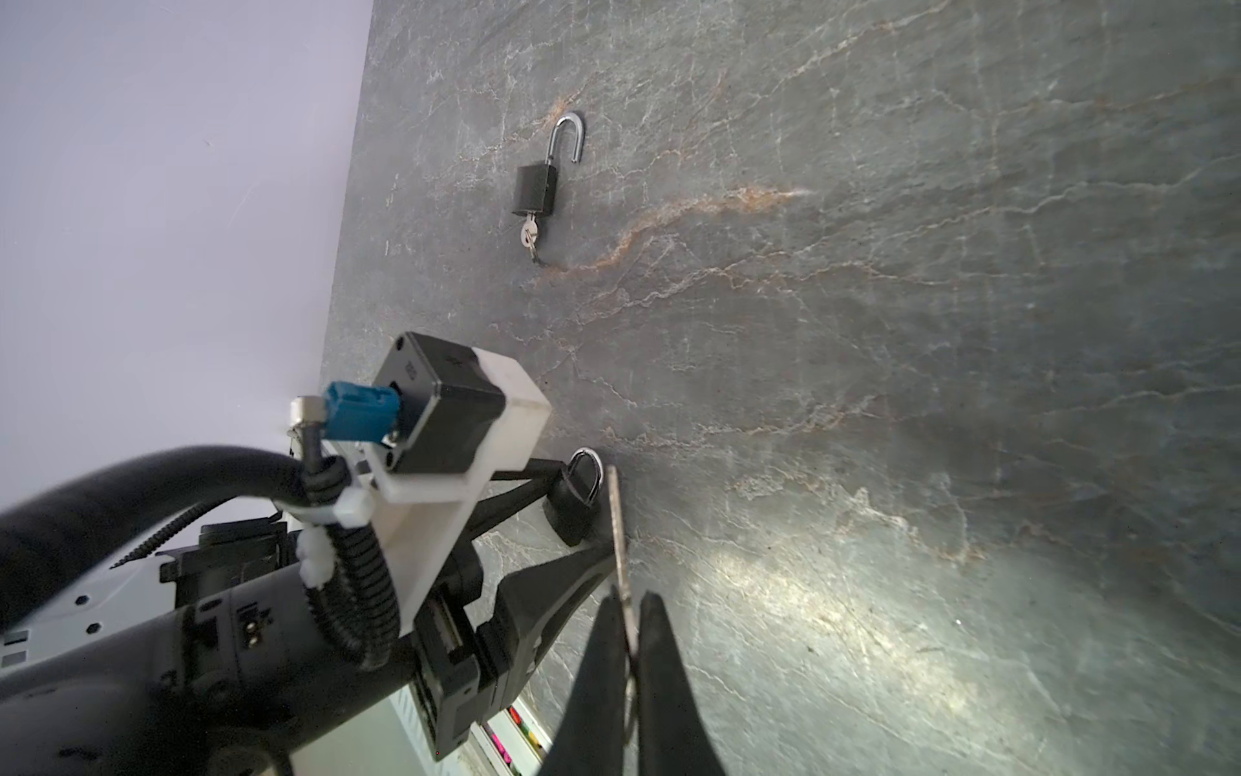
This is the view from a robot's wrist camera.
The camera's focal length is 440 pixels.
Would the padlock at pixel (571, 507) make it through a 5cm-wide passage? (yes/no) yes
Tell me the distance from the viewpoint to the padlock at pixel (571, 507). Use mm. approx. 250mm
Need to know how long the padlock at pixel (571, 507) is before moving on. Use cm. approx. 5.4cm
